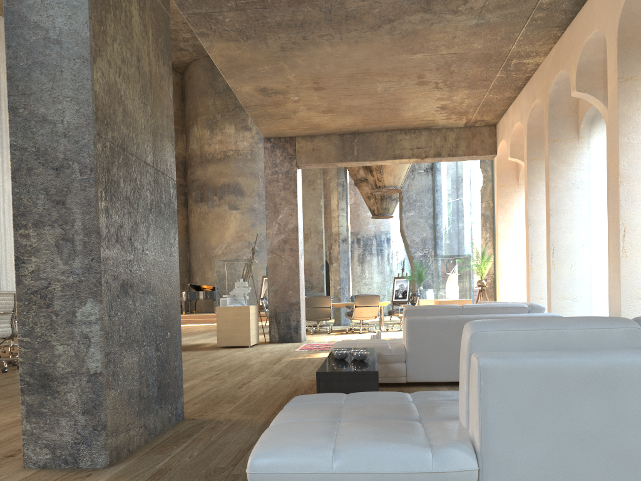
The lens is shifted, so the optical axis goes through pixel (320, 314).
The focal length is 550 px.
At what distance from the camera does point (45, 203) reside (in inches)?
106

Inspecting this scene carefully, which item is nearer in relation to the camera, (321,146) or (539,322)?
(539,322)

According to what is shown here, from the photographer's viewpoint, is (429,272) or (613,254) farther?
(429,272)

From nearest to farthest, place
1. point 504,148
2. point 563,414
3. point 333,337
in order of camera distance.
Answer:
point 563,414, point 504,148, point 333,337

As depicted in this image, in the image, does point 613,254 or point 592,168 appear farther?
point 592,168

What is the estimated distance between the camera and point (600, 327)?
1670mm

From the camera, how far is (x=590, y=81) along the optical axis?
6127mm

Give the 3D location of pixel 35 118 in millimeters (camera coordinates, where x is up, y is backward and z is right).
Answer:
(960, -2684, -1388)

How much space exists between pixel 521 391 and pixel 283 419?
861mm

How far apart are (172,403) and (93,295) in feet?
3.74

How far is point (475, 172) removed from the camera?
17.1 m

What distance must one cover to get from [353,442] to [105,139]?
2045 mm

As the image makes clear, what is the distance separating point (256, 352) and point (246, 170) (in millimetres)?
17065

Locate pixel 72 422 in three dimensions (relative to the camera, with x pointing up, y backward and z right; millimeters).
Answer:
(-530, -2714, -1221)

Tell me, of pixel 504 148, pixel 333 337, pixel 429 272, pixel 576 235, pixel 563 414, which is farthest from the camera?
pixel 429 272

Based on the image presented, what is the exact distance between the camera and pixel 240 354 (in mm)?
8312

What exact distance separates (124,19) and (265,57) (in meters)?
4.21

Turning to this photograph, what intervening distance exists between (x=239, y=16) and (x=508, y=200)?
6035mm

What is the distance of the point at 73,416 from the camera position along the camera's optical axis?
107 inches

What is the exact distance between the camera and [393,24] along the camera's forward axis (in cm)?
616

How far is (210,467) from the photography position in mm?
2669

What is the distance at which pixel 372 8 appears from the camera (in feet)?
19.0

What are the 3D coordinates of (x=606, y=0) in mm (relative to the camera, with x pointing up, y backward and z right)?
(3035, -5320, 2763)
